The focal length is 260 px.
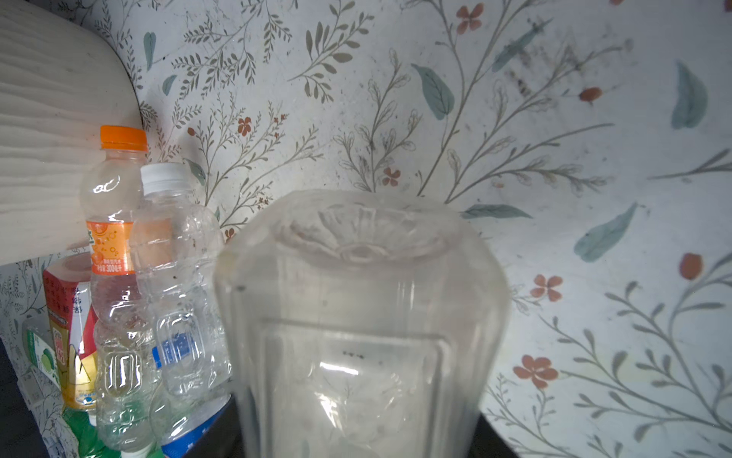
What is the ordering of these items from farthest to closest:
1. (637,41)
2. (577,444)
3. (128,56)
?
(128,56), (577,444), (637,41)

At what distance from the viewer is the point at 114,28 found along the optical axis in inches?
10.08

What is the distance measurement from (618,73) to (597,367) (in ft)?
0.440

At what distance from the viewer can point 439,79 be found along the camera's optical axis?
145 millimetres

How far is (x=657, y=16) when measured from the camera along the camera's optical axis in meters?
0.109

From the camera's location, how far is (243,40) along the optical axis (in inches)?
7.70

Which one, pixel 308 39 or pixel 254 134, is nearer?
pixel 308 39

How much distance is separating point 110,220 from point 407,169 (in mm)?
235

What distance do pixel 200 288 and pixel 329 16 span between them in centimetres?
20.1

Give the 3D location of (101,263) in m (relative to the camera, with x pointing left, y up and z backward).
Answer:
(0.204, -0.031, -0.209)

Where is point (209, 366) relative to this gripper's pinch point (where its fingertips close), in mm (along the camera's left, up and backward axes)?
(107, -50, -99)

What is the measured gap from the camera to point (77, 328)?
24.0 cm

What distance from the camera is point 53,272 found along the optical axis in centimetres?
23.5

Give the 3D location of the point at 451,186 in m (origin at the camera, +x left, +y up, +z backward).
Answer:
(-0.058, 0.020, -0.150)

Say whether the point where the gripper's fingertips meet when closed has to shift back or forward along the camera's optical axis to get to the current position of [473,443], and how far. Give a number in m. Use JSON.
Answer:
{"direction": "back", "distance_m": 0.034}

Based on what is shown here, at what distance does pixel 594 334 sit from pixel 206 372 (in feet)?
0.810

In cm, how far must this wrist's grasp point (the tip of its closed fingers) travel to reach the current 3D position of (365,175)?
11.1

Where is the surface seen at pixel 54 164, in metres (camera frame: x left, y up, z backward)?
(0.238, 0.044, -0.204)

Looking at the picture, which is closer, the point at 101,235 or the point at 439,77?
the point at 439,77

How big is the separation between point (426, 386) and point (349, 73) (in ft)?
0.543

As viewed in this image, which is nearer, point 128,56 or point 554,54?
point 554,54

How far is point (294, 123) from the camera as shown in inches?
7.38

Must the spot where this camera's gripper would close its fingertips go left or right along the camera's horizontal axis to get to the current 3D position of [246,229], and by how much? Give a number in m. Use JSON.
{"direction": "left", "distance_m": 0.087}

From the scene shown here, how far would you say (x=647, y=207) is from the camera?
0.117m

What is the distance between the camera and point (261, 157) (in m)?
0.204

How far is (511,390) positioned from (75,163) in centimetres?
36.0

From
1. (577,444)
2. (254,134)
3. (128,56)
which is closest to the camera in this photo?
(577,444)
